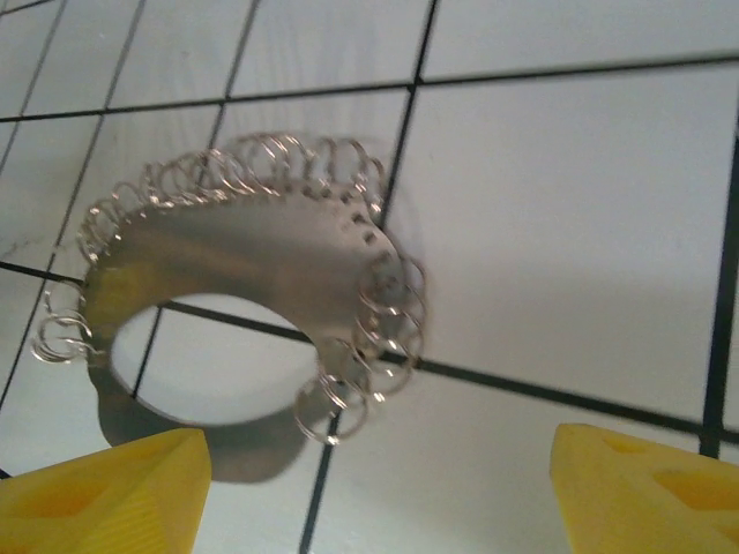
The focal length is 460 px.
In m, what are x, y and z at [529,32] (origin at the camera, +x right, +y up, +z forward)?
(0.055, 0.085, 0.154)

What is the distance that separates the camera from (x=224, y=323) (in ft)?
0.600

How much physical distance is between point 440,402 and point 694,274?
76mm

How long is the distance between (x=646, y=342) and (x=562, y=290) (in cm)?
2.4

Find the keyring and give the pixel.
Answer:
(255, 260)

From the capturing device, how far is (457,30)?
0.167 m

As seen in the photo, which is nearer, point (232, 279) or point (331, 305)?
point (331, 305)

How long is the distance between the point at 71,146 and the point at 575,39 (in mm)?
277

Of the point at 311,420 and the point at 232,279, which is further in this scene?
the point at 232,279

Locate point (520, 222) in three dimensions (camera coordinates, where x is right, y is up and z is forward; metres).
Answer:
(0.046, 0.018, 0.140)

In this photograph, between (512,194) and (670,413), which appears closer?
(670,413)

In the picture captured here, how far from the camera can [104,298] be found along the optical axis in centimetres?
21.9

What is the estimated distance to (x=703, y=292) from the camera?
114 mm

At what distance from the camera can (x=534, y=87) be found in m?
0.148

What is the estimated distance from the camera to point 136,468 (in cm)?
7.3

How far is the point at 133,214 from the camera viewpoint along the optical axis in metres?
0.226

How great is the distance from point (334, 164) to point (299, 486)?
0.117 meters

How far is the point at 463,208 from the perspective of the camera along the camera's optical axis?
14.9cm
